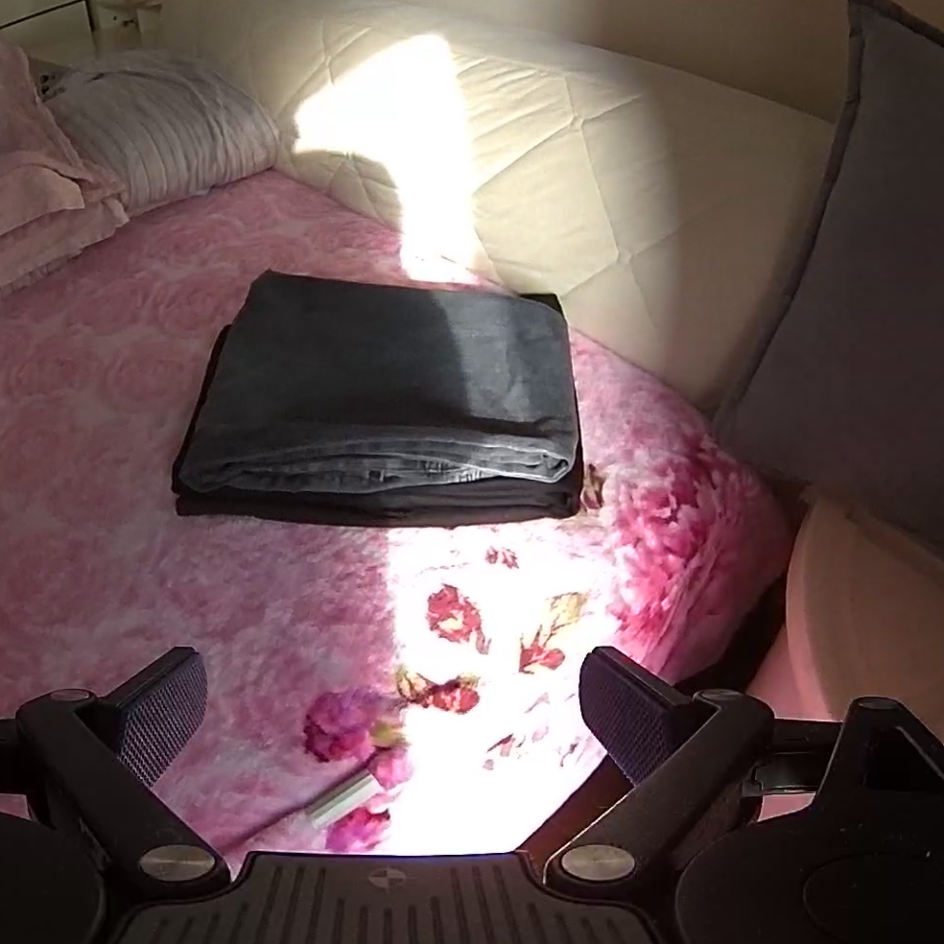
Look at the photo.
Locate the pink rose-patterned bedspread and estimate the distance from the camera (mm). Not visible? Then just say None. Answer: <24, 435>, 733mm
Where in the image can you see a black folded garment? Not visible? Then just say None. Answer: <370, 505>
